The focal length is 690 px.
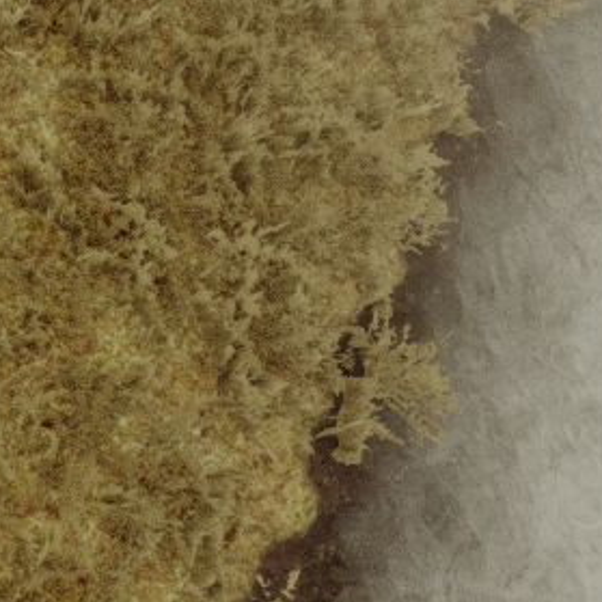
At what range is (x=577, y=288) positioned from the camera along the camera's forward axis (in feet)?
21.5

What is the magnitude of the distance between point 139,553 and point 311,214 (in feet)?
6.99

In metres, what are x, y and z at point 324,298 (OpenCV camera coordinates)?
(0.14, -0.04, 4.92)

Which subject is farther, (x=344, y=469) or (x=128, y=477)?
(x=344, y=469)

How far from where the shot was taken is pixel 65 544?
3756 millimetres

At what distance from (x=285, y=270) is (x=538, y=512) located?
298cm

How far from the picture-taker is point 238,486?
4353 mm

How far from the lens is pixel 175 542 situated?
3901 mm

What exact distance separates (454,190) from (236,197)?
2299 mm

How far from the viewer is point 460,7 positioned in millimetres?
6100

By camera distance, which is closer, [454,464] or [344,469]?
[344,469]

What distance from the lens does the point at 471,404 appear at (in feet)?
18.3

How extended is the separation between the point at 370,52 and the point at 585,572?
443 cm

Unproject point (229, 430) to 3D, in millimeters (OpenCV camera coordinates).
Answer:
(-462, 770, 4372)

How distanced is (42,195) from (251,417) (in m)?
1.80

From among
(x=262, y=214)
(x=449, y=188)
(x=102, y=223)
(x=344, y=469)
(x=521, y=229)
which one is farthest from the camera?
(x=521, y=229)

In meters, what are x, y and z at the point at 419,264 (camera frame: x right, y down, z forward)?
(0.88, -0.31, 5.48)

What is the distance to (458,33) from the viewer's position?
244 inches

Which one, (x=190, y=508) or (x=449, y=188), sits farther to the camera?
(x=449, y=188)

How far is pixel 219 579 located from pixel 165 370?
1.18m

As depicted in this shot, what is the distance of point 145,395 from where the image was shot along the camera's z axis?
411cm

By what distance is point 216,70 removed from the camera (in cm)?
448

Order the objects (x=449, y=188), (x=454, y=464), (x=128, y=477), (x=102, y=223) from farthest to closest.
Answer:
1. (x=449, y=188)
2. (x=454, y=464)
3. (x=102, y=223)
4. (x=128, y=477)
